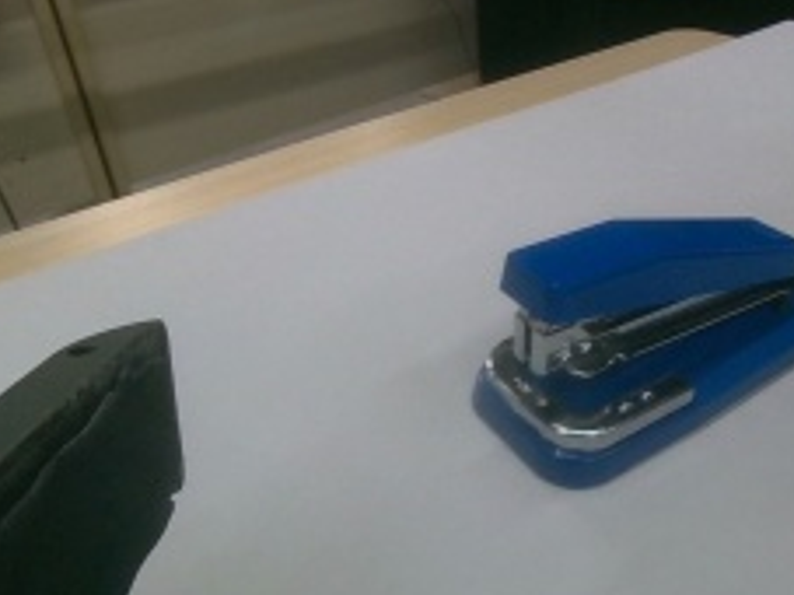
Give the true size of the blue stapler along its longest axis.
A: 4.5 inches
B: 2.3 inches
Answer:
A
